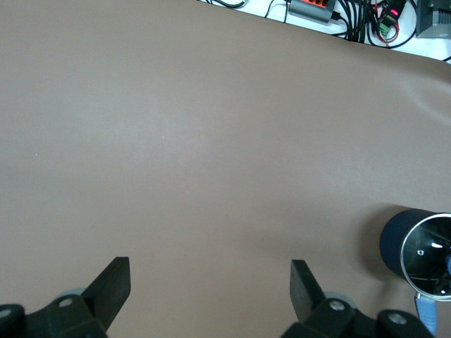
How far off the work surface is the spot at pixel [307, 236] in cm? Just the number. 0.0
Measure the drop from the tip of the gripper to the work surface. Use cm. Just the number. 44.8
